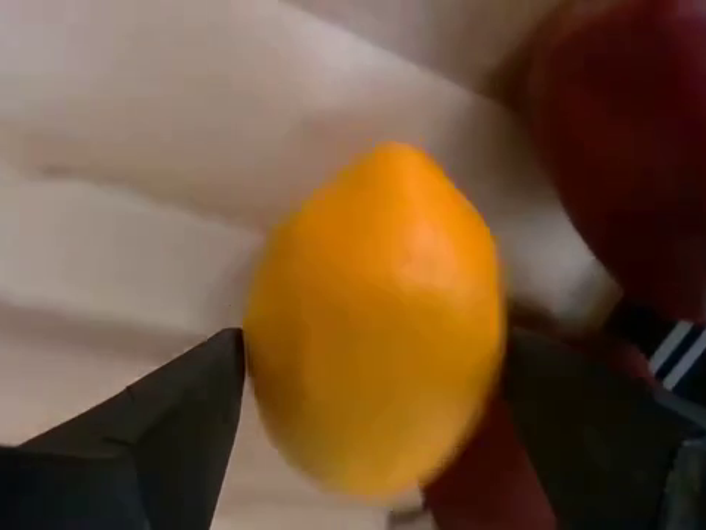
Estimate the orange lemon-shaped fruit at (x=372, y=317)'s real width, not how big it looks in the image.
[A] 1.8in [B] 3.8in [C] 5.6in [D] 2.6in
D

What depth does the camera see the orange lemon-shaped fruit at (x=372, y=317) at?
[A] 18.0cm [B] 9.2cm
B

